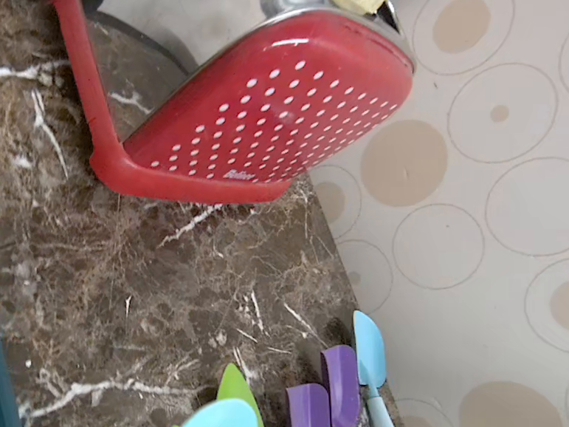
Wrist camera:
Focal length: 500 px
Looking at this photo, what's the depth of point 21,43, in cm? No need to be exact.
38cm
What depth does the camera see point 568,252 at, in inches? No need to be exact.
27in
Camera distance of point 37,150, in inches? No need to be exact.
14in
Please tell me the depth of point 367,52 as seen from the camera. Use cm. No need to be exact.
40cm
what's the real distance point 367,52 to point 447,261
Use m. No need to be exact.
0.41m
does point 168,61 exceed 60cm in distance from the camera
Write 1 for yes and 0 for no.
0
